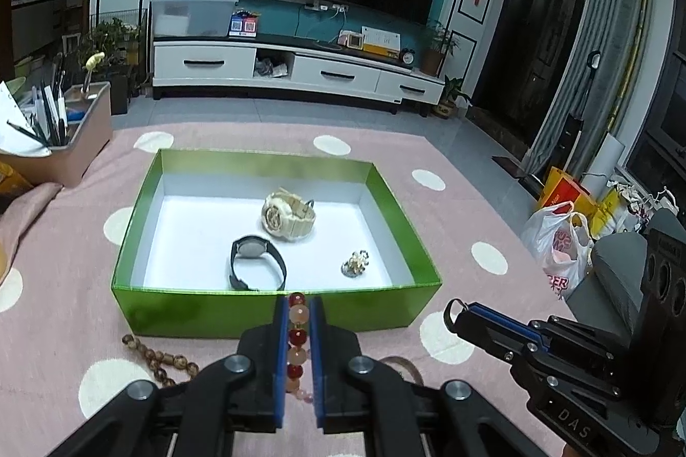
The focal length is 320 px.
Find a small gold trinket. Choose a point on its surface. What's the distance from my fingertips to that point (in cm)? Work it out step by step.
Where the fingertips would meet: at (296, 305), depth: about 13.1 cm
Small gold trinket: at (356, 263), depth: about 33.6 cm
Ahead = object depth - fingertip depth = 33.6 - 13.1 = 20.5 cm
Right of the fingertips: about 6.5 cm
Down from the fingertips: about 1.0 cm
Total distance = sqrt(ahead^2 + right^2 + down^2) = sqrt(20.5^2 + 6.5^2 + 1.0^2) = 21.5 cm
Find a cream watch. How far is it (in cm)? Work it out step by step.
Position in the image: (290, 216)
Opposite edges: (262, 206), (313, 228)
Size in the image = sqrt((313 - 262)^2 + (228 - 206)^2) = 56 px
Physical size: about 6.4 cm
Depth = focal length * physical size / size in the image = 320 * 6.4 / 56 = 36.6 cm
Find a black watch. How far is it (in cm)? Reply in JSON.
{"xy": [256, 262], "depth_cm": 33.6}
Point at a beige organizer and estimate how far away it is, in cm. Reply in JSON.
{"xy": [76, 150], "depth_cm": 35.5}
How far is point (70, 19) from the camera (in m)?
2.294
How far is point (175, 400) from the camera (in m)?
0.070
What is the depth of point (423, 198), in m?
0.501
